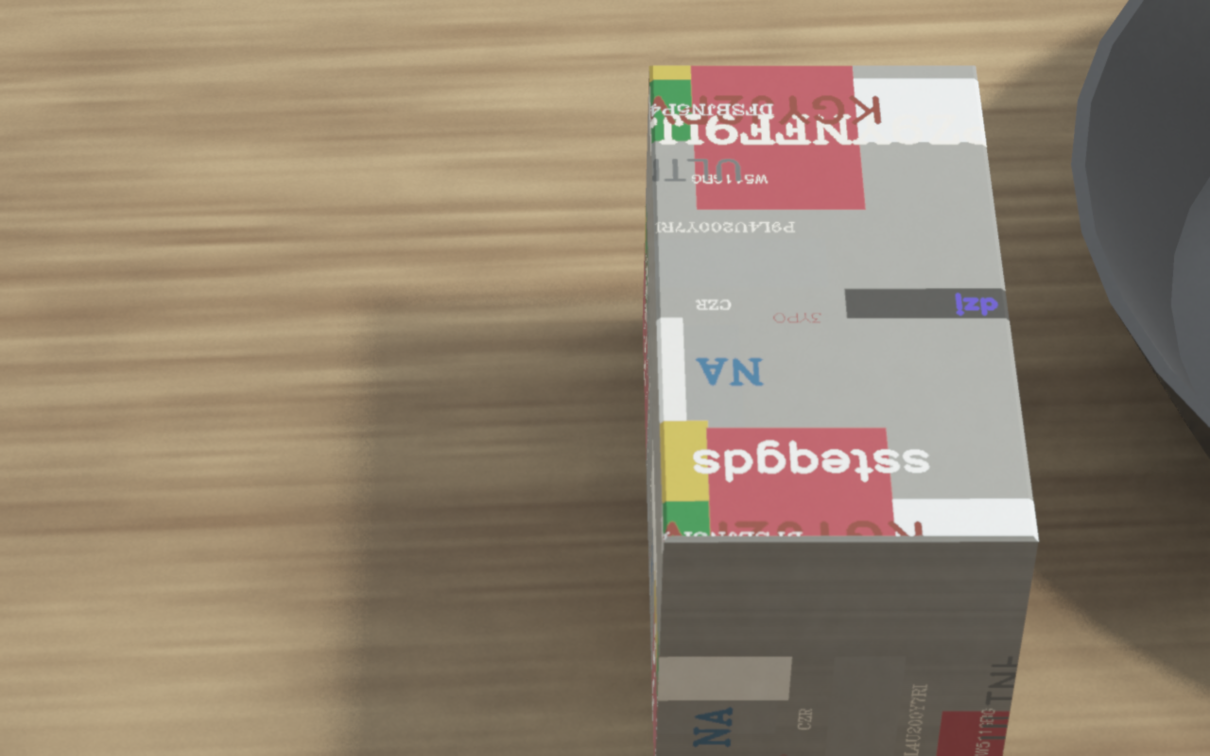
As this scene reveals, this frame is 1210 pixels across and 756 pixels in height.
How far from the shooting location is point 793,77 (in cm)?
67.5

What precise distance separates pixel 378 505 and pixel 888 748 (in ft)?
0.418

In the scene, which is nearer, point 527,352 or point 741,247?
point 741,247

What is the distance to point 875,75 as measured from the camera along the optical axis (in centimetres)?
67.6

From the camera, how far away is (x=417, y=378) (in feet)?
2.365

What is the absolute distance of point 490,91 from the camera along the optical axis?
30.92 inches

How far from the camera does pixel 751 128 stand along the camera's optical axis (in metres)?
0.664

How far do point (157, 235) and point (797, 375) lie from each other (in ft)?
0.641

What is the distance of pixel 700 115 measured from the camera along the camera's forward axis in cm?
66.7

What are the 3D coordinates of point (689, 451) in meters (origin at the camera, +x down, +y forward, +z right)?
(0.014, 0.604, 0.016)

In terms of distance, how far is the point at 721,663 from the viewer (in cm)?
61.6

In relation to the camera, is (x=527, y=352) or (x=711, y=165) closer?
(x=711, y=165)

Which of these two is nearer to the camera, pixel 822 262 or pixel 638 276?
pixel 822 262

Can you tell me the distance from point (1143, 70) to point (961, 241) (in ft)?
0.390

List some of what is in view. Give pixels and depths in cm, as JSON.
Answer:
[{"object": "box", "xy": [829, 416], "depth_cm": 61.1}]

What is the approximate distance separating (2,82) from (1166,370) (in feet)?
0.968

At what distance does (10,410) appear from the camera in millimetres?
713

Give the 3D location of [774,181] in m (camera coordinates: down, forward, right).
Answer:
(-0.039, 0.654, 0.034)
